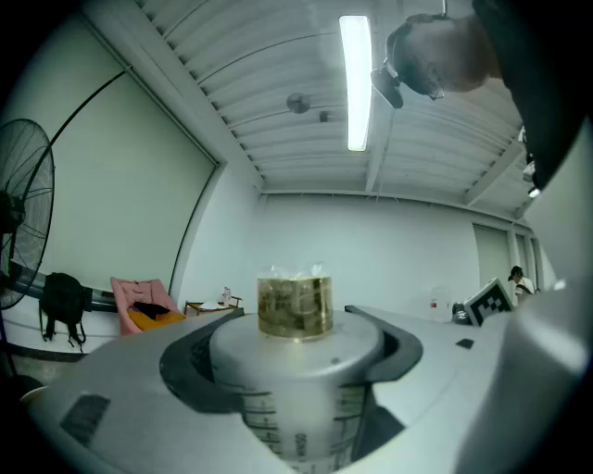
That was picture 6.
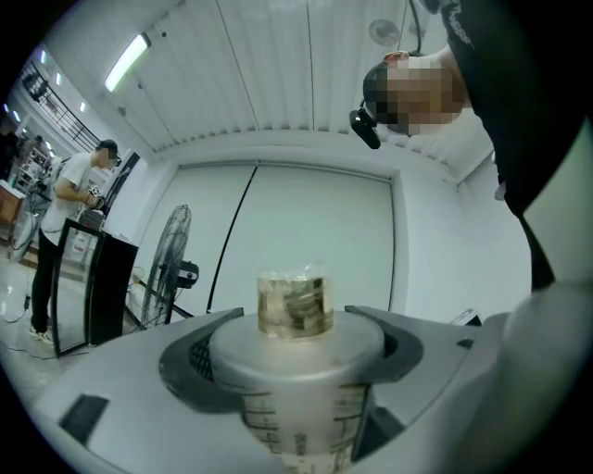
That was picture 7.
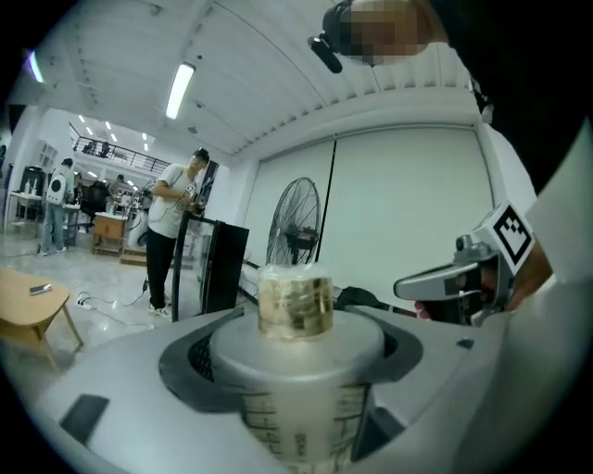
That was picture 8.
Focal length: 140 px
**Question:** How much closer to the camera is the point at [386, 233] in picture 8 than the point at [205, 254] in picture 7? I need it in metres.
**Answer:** 0.28

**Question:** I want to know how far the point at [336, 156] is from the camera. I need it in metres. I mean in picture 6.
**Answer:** 1.87

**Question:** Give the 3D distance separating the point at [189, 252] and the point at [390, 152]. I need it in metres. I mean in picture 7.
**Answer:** 2.87

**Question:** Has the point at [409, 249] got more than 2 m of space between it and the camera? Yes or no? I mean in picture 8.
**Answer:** No.

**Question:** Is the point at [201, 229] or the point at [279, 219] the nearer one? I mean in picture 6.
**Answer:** point at [201, 229]

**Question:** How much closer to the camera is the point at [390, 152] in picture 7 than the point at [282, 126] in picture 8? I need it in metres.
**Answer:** 0.78

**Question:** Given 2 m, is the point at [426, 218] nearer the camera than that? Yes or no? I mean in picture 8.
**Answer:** Yes.

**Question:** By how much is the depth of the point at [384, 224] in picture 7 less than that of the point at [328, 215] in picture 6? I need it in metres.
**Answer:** 1.00

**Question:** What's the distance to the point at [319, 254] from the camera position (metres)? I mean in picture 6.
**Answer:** 2.21

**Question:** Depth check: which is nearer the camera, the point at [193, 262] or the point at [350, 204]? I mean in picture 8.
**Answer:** point at [193, 262]

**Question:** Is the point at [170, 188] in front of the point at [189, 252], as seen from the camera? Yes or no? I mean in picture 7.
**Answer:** No.

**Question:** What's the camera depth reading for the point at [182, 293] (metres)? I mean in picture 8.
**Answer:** 1.05

